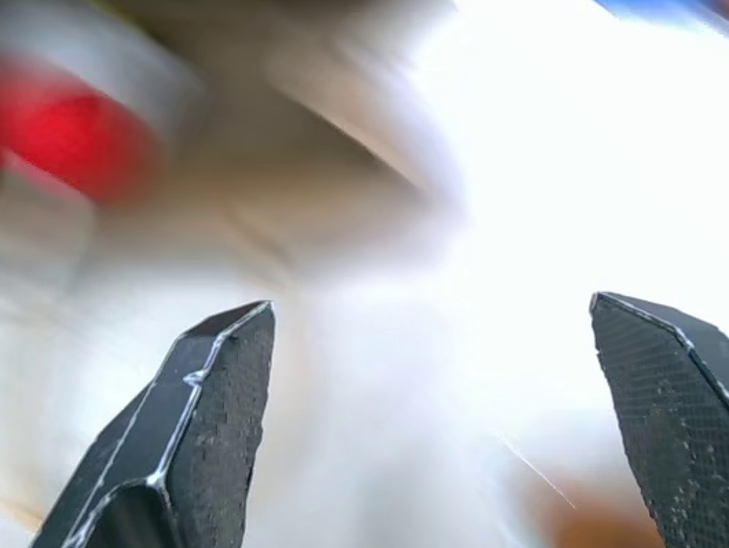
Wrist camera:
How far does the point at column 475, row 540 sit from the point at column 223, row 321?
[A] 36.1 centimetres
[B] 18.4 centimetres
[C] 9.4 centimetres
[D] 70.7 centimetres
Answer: C
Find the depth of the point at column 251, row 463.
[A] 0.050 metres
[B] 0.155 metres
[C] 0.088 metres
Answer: C
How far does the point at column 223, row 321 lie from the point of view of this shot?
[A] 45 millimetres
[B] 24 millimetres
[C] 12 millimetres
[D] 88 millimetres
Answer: D
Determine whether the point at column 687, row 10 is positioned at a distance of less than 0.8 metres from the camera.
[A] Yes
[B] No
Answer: A
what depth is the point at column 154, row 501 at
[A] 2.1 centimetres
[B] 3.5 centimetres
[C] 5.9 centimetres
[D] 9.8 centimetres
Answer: C
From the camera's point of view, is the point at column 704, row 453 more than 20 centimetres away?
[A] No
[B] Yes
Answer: A
